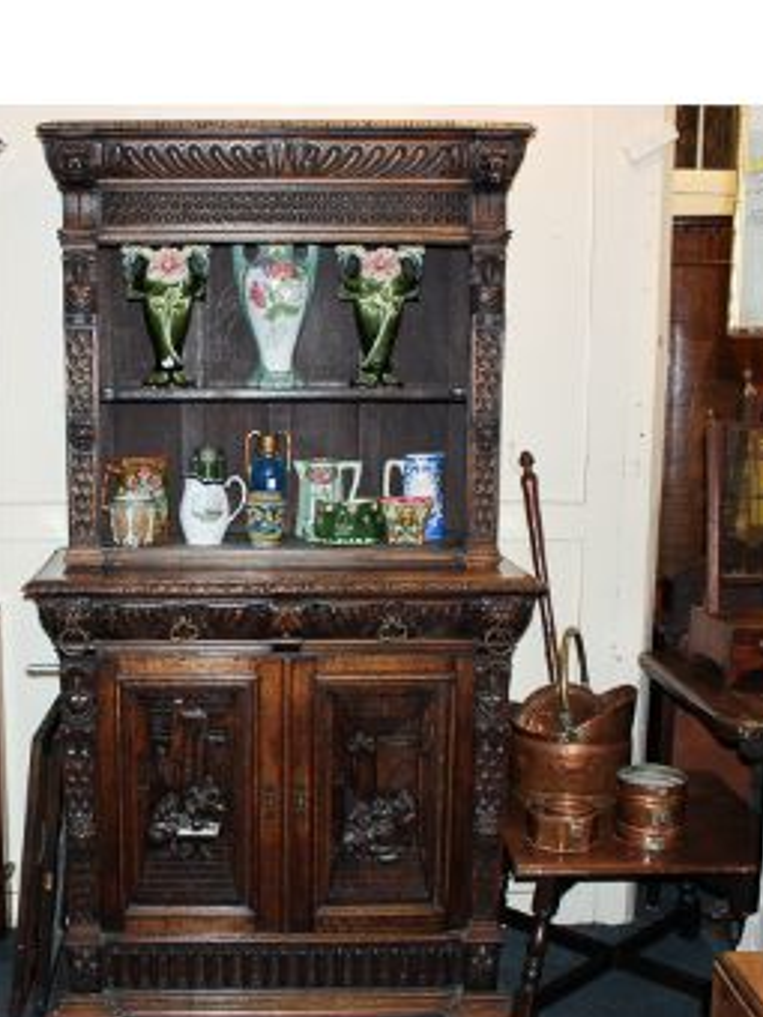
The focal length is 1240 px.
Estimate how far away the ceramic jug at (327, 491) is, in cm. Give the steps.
Edges: (314, 458), (314, 542)
True span: about 21.3 cm
Span in the image = 542 - 458 = 84 px
Distance from the camera = focal length * true span / span in the image = 1240 * 21.3 / 84 = 314.4 cm
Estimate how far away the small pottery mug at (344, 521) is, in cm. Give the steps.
Edges: (313, 524), (383, 524)
True span: about 17.4 cm
Span in the image = 383 - 313 = 70 px
Distance from the camera = focal length * true span / span in the image = 1240 * 17.4 / 70 = 308.2 cm
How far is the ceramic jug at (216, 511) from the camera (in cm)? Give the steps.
Edges: (212, 479), (212, 546)
True span: about 16.9 cm
Span in the image = 546 - 479 = 67 px
Distance from the camera = focal length * true span / span in the image = 1240 * 16.9 / 67 = 312.8 cm
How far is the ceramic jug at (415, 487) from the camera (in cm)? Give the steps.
Edges: (422, 452), (422, 542)
True span: about 22.9 cm
Span in the image = 542 - 452 = 90 px
Distance from the camera = focal length * true span / span in the image = 1240 * 22.9 / 90 = 315.5 cm
